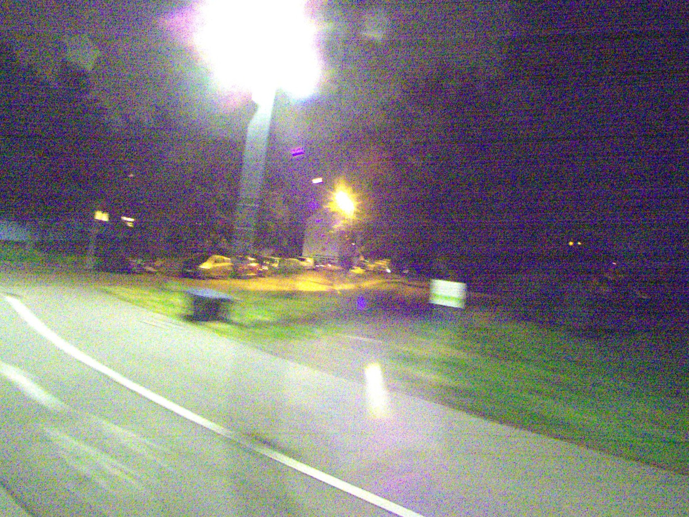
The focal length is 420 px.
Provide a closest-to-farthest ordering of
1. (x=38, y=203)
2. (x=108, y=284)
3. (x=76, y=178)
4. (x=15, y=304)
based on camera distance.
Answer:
1. (x=15, y=304)
2. (x=108, y=284)
3. (x=38, y=203)
4. (x=76, y=178)

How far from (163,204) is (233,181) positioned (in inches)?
311

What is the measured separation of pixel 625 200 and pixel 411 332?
20.4ft

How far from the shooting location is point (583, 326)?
12022 mm

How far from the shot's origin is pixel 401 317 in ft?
45.8

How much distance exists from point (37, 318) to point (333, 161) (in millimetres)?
6426

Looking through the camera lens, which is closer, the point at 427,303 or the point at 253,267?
the point at 427,303

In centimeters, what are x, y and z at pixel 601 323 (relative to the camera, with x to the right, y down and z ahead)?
(727, 177, 1221)

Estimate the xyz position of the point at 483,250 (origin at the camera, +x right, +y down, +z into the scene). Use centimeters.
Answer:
(767, -40, 2382)

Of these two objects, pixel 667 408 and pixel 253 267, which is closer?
pixel 667 408

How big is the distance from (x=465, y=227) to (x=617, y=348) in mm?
13731

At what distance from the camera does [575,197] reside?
1193cm

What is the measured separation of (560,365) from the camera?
9.24 meters

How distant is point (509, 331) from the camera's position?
12.4 m

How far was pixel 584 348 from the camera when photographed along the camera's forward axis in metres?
11.0

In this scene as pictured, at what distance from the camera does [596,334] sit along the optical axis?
12.2m

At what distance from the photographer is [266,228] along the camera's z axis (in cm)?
5339

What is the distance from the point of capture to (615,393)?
7539mm

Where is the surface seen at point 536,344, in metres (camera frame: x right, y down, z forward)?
(4.91, 2.12, 11.01)

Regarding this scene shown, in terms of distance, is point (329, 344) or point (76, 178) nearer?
point (329, 344)

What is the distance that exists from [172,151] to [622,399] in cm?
2777

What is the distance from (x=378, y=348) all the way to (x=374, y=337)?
1462 mm

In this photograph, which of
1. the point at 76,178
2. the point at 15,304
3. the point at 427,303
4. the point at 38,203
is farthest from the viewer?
the point at 76,178
